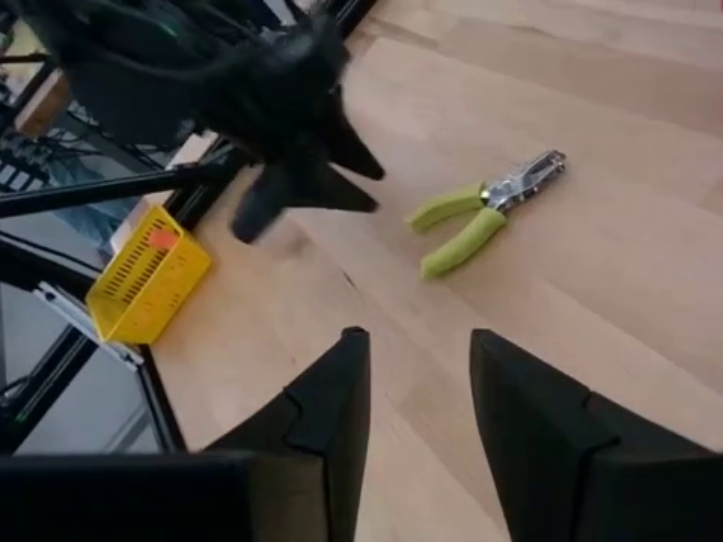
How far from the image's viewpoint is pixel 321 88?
13.03 inches

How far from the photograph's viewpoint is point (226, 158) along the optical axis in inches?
25.06

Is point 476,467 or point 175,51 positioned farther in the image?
point 476,467

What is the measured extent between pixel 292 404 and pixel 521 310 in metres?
0.297

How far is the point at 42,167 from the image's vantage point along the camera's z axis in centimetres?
173.9

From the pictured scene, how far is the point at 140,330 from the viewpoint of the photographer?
0.574 metres

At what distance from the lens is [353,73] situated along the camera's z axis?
0.591 meters

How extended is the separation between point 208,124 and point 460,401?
0.822ft

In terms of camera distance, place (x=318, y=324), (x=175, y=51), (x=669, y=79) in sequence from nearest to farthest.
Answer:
(x=175, y=51)
(x=669, y=79)
(x=318, y=324)

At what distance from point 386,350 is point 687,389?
20.8cm

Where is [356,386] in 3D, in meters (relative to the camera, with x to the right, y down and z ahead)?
(-0.001, 0.018, 0.077)

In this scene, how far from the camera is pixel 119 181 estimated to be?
584mm

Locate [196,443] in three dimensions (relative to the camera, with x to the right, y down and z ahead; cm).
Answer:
(-16.0, 16.8, 48.2)

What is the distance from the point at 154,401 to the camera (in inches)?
21.45

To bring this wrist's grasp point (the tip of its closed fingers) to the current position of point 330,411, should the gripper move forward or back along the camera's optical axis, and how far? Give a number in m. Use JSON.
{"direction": "back", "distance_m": 0.041}

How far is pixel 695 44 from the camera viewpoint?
346mm

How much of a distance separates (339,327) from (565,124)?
0.828ft

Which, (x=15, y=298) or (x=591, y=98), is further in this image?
(x=15, y=298)

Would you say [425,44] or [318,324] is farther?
[425,44]

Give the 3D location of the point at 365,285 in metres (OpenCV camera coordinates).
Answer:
(0.004, 0.013, 0.437)

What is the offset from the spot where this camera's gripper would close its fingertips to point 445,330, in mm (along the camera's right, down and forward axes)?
(49, 27, 262)

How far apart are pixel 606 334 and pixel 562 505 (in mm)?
268

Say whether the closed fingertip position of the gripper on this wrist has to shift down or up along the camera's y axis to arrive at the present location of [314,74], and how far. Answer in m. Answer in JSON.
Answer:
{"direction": "up", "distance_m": 0.146}

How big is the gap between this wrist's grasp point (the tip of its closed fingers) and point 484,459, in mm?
239

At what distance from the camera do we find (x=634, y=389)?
0.918ft

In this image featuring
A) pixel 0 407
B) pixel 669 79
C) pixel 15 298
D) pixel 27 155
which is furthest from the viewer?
pixel 15 298

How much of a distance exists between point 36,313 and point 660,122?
3.434 m
